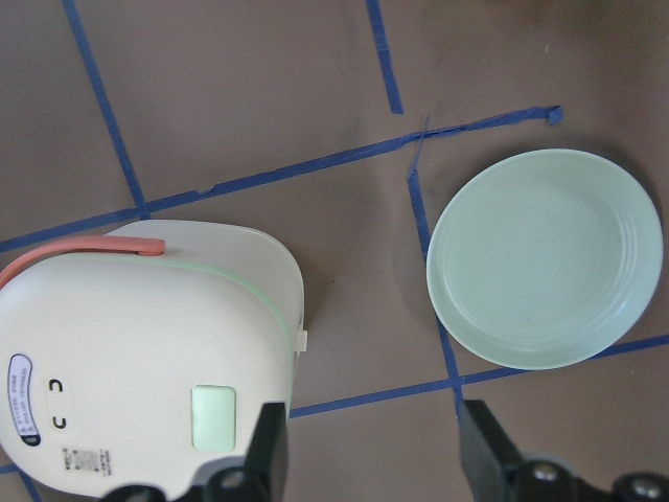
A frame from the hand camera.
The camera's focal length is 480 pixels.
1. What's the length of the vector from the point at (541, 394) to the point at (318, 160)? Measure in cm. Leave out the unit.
31.6
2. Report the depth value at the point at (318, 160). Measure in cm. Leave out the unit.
42.3
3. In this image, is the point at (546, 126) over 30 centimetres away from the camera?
yes
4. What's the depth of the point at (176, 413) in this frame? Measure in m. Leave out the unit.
0.284
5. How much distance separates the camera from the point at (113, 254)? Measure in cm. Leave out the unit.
30.1
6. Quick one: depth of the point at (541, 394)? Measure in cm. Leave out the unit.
47.7
